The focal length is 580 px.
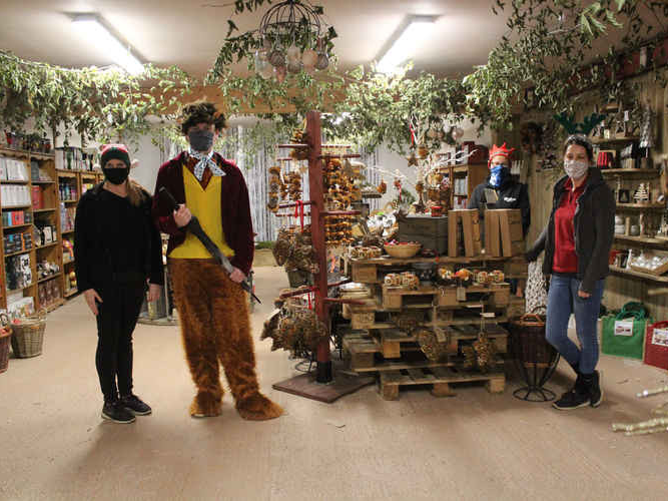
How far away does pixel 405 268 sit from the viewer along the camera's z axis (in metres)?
4.08

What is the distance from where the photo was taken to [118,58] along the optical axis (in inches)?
227

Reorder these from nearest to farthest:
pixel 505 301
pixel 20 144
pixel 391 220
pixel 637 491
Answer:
pixel 637 491, pixel 505 301, pixel 391 220, pixel 20 144

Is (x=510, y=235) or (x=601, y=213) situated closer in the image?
(x=601, y=213)

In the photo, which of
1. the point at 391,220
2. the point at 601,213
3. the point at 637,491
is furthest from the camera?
the point at 391,220

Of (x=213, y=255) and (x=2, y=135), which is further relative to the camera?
(x=2, y=135)

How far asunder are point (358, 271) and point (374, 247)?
0.72 feet

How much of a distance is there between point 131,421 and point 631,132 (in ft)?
15.6

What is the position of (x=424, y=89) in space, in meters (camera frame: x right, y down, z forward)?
(0.98, -1.74, 6.25)

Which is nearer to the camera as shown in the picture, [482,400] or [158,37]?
[482,400]

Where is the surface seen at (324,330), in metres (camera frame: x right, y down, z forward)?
(-0.06, 0.54, 3.91)

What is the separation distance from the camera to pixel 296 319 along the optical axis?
3.82m

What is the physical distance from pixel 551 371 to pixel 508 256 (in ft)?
2.64

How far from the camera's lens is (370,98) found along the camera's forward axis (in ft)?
21.8

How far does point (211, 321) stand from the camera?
11.3ft

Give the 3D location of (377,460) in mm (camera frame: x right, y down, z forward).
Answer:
(217, 1056, 2913)

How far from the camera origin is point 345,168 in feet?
13.4

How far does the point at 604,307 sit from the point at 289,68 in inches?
149

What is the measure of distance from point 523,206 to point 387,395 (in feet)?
7.77

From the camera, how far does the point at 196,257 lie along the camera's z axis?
131 inches

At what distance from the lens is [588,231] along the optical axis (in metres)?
3.27

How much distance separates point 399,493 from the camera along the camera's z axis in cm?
259

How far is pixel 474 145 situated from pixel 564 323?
515 cm
